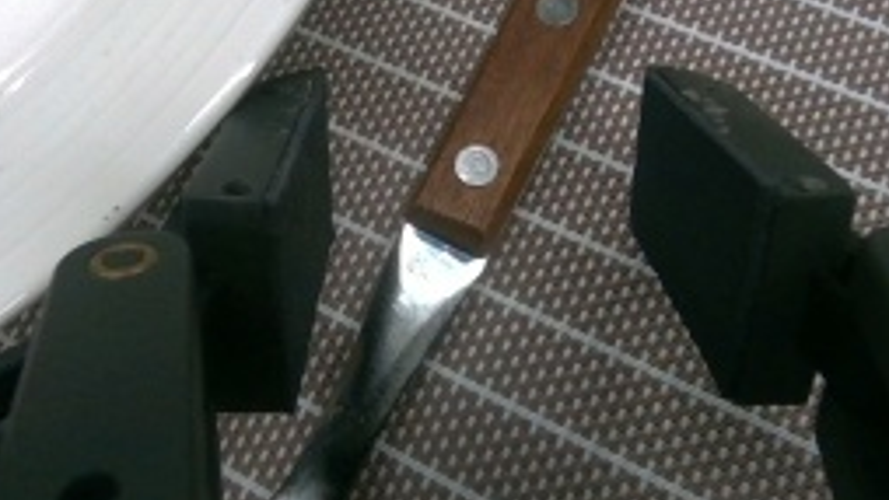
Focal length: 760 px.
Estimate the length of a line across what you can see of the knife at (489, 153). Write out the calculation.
Real size ≈ 1.4 cm
Endpoints: (445, 130), (529, 174)
Size in the image = sqrt((529 - 445)^2 + (174 - 130)^2) = 95 px
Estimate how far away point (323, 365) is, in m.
0.109
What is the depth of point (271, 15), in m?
0.086
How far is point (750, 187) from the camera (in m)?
0.074
